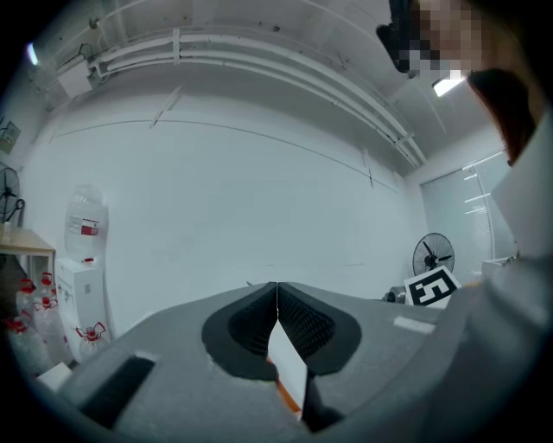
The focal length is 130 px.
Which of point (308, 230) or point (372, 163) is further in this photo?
point (372, 163)

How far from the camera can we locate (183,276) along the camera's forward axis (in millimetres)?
707

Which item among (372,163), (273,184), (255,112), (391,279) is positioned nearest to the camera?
(273,184)

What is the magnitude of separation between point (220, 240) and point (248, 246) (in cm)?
19.2

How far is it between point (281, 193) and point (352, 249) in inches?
36.36

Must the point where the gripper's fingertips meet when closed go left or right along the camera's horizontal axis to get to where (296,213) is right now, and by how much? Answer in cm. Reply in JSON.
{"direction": "right", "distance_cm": 15.2}

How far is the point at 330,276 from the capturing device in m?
1.06

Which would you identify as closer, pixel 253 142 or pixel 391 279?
pixel 253 142

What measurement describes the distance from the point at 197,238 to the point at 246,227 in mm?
345

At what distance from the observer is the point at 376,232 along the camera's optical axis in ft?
4.63

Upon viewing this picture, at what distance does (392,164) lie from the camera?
2108mm

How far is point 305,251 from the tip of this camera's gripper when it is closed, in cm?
96.4

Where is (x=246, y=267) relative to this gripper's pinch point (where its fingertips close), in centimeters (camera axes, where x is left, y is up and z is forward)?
(22.0, -27.9, 74.4)

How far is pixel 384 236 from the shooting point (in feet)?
4.80

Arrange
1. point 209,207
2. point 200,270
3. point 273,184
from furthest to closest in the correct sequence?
point 273,184, point 209,207, point 200,270

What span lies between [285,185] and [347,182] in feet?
2.69

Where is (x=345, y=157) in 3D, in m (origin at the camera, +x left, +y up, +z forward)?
(-0.868, 0.791, 1.474)

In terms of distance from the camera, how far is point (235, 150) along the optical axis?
994 millimetres

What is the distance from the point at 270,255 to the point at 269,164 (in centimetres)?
74.9

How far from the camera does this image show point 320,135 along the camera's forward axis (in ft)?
4.61

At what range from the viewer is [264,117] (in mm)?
1179

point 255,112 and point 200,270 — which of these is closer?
point 200,270

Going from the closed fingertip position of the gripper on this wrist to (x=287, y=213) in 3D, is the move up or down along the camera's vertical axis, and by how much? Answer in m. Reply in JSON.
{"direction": "up", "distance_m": 0.103}

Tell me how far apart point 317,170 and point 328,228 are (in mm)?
590

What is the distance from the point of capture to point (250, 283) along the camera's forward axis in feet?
2.72

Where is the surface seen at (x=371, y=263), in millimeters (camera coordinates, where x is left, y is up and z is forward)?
(-1105, -515, 1290)

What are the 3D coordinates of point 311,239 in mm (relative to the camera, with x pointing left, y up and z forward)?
(-286, -166, 1067)
